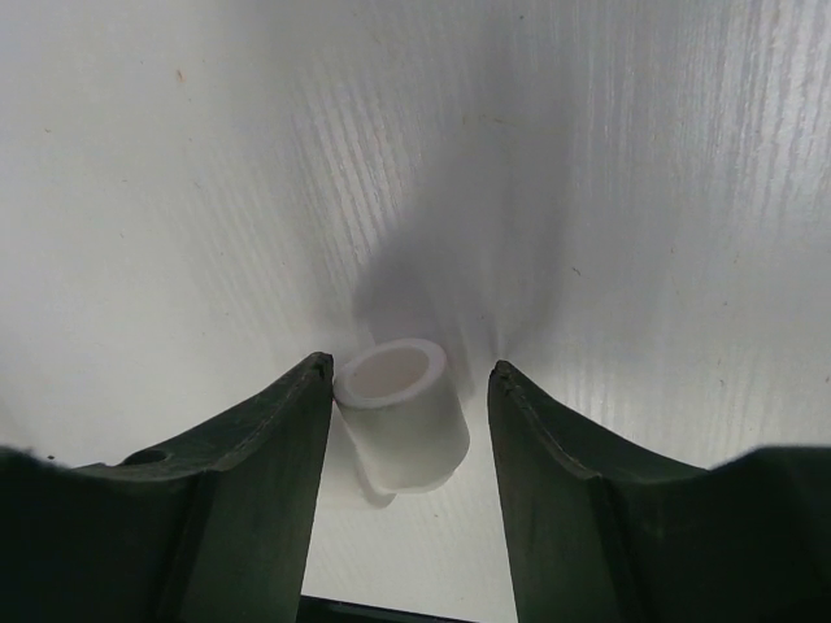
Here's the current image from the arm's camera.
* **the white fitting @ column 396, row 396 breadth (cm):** 3.3
